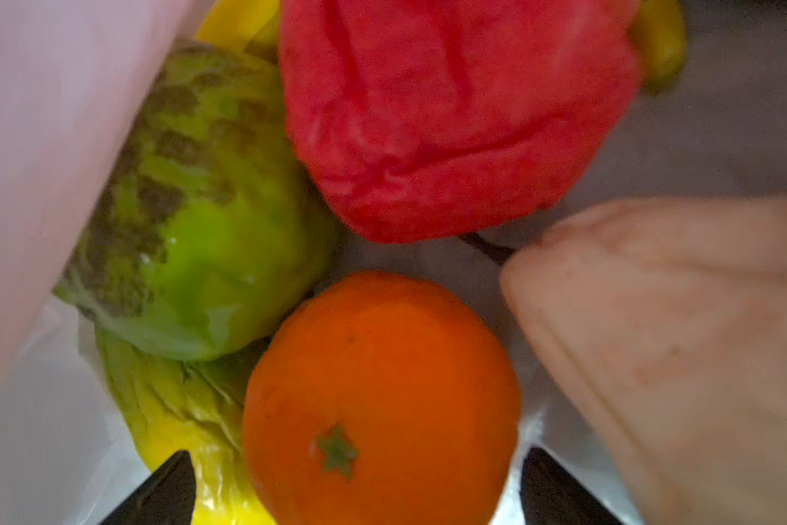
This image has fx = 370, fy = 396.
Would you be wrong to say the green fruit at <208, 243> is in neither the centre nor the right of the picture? no
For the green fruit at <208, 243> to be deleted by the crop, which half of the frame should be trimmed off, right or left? left
